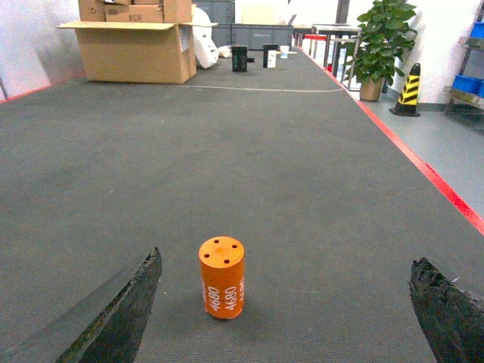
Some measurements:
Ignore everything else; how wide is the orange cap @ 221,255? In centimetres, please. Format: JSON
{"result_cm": 4.2}
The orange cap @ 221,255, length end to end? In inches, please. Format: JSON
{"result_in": 3.4}
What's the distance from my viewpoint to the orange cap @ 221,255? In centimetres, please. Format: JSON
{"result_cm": 29.8}
